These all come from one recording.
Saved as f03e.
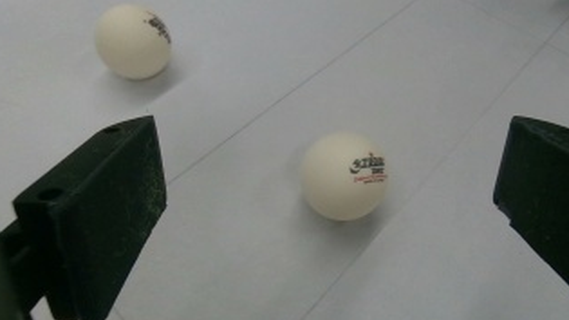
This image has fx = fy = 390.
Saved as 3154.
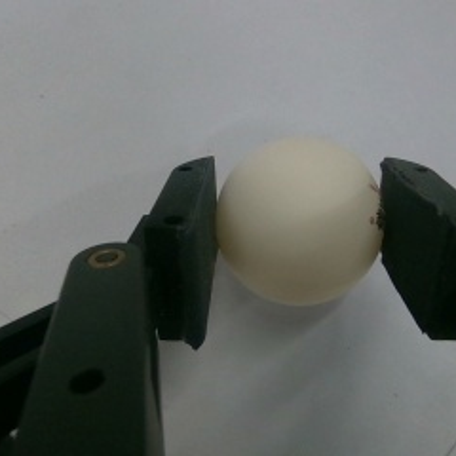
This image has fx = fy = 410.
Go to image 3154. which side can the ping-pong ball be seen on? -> Right.
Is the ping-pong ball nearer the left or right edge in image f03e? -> Left.
